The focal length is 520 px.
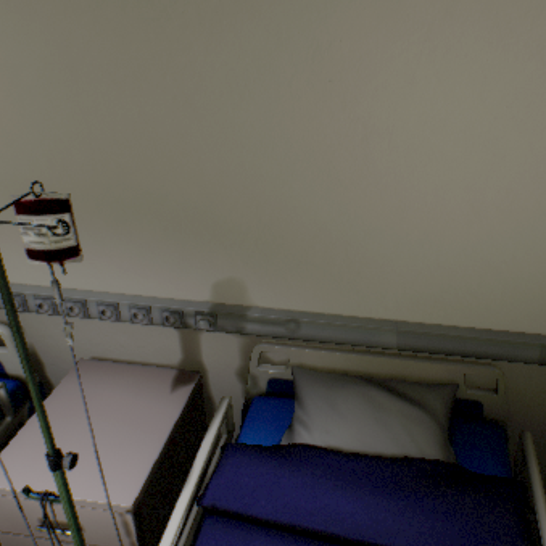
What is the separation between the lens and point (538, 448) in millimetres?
2060

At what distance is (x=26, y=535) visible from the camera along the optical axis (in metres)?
1.99

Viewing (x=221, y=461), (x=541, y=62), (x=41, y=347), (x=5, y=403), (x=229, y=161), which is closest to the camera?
(x=541, y=62)

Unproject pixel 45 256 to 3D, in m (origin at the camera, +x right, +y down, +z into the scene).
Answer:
(-0.46, -0.05, 1.15)

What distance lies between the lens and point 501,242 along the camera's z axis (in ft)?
5.30

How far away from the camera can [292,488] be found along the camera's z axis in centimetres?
172

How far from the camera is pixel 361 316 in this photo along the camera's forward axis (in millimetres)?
1920

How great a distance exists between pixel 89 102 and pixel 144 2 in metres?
0.39

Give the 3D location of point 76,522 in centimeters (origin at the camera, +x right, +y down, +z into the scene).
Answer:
(-43, 55, 138)

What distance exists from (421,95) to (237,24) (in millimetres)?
584

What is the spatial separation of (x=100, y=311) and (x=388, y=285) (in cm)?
110

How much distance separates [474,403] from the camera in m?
1.96

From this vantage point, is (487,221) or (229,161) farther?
(229,161)

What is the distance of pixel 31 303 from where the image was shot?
87.0 inches

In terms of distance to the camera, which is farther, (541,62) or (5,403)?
(5,403)

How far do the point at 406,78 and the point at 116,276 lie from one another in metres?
1.32

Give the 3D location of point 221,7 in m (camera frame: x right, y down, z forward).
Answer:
(-0.15, -0.78, 1.44)

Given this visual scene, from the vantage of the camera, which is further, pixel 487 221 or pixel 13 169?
pixel 13 169

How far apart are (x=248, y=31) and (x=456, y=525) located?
1.57 m

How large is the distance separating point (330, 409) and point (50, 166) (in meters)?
1.29

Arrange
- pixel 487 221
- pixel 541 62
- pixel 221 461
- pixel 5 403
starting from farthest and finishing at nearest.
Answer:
1. pixel 5 403
2. pixel 221 461
3. pixel 487 221
4. pixel 541 62

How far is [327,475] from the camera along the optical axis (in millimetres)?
1727

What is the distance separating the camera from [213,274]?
6.49 ft
